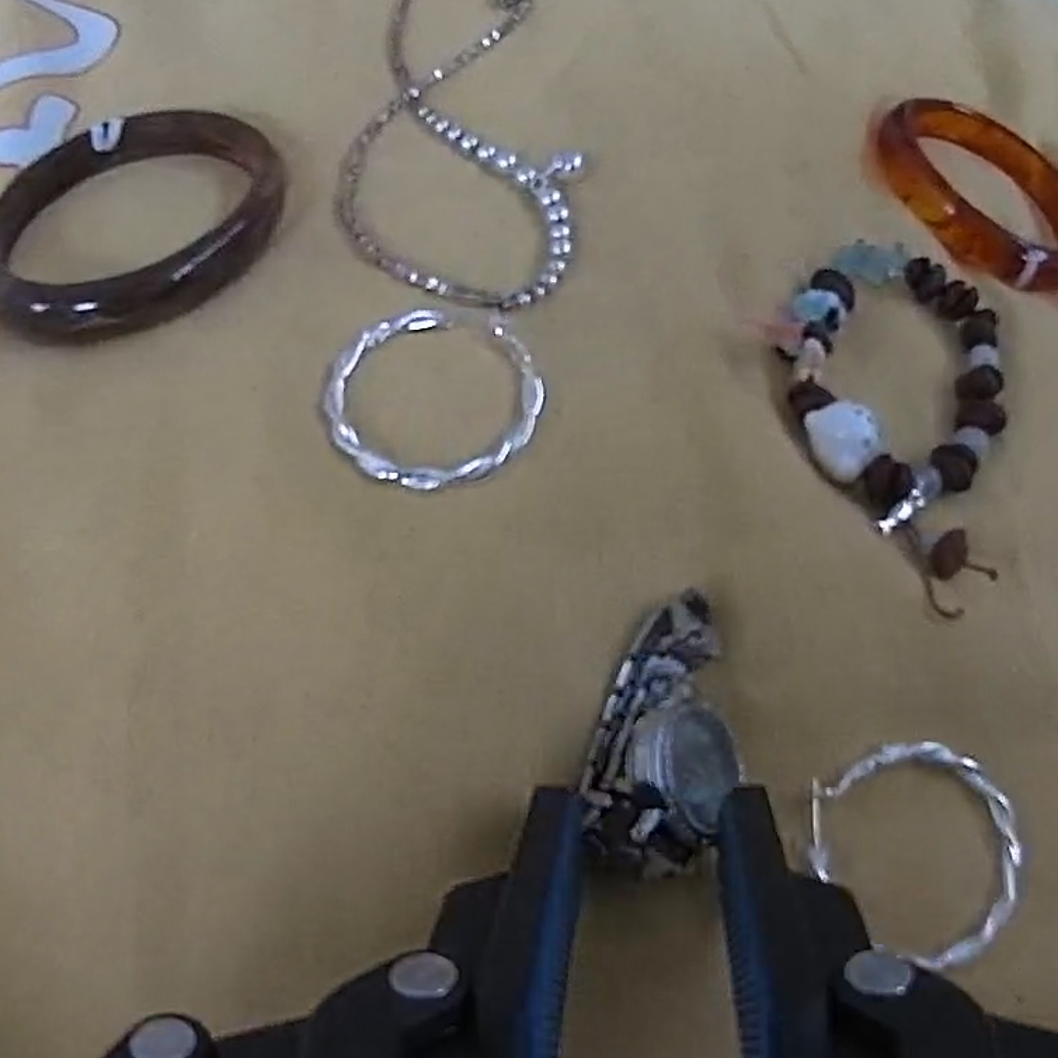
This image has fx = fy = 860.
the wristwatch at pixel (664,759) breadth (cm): 2.2
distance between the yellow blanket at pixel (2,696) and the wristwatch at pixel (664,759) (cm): 10.5
